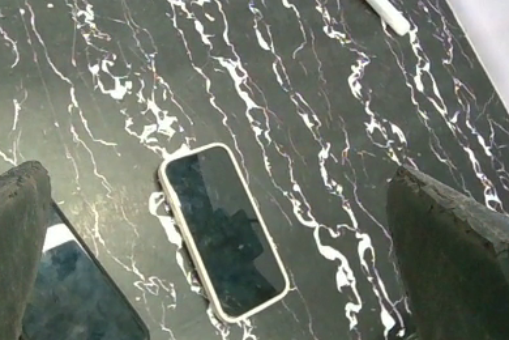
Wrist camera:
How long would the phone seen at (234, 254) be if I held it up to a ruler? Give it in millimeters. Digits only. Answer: 151
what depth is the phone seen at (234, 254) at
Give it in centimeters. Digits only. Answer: 49.7
